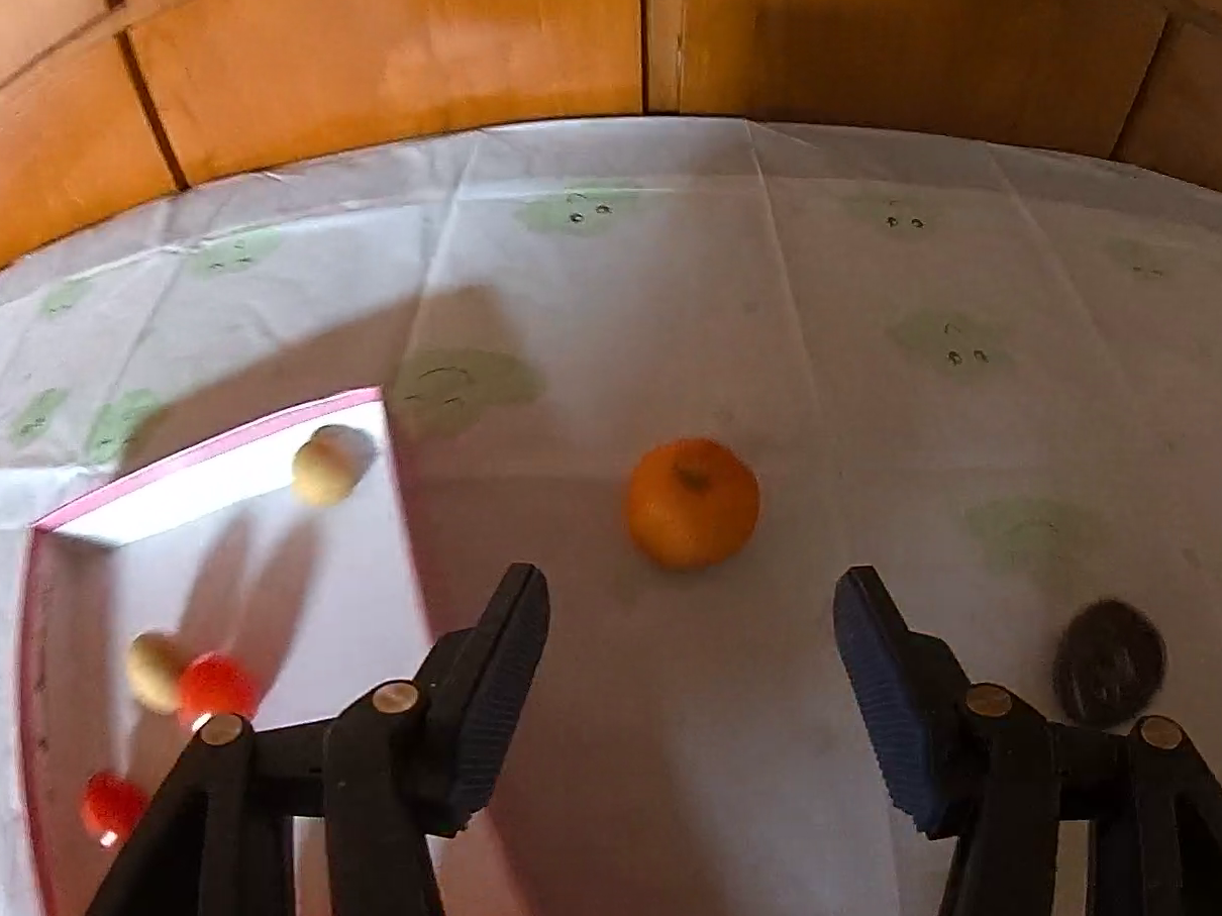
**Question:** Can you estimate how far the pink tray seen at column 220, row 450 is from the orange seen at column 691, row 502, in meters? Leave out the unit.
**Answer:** 0.165

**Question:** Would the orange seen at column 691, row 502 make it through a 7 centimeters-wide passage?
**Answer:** Yes.

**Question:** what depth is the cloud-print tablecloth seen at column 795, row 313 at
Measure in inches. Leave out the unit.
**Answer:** 10.2

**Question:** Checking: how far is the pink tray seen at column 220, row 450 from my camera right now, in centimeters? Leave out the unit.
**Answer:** 17.2

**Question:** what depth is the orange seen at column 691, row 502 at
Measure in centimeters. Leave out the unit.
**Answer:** 16.8

